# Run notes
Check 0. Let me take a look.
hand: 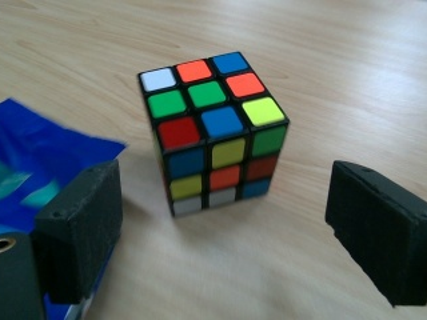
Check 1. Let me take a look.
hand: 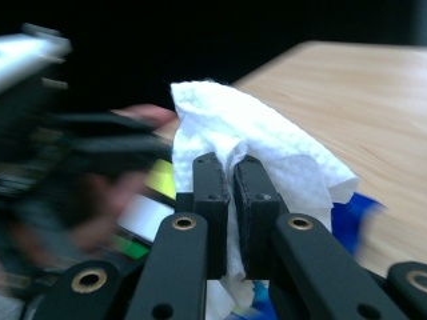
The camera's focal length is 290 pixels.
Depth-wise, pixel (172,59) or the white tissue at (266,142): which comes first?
white tissue at (266,142)
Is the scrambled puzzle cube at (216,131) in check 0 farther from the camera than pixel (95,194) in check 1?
No.
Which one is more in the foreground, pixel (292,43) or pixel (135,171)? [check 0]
pixel (135,171)
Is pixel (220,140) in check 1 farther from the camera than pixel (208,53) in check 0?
No.
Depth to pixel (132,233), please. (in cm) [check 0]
15.1
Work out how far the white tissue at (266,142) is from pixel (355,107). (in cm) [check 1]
32.8
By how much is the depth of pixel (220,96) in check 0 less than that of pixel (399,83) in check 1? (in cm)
26.8
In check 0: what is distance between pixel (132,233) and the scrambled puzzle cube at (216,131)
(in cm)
7.5
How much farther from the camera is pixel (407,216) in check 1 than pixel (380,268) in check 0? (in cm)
16.7
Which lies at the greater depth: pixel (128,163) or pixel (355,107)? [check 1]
pixel (355,107)
